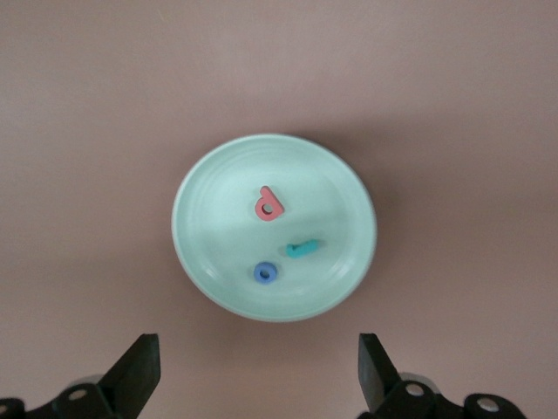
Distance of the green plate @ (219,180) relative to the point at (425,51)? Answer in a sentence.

The estimated distance from the green plate @ (219,180) to the point at (425,51) is 22.2 cm.

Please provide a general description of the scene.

A round, pale blue-green plate rests on a plain, pinkish-brown surface, holding three small objects: a red one shaped like a letter, a teal elongated one and a blue ring-shaped one. Two black gripper jaws extend into view from the lower corners.

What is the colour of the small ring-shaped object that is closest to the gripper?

Blue

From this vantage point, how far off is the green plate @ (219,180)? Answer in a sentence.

Seen from the camera, the green plate @ (219,180) lies at a depth of 33.9 cm.

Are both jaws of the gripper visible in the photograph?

Yes, both jaws are visible, one on each side of the lower edge.

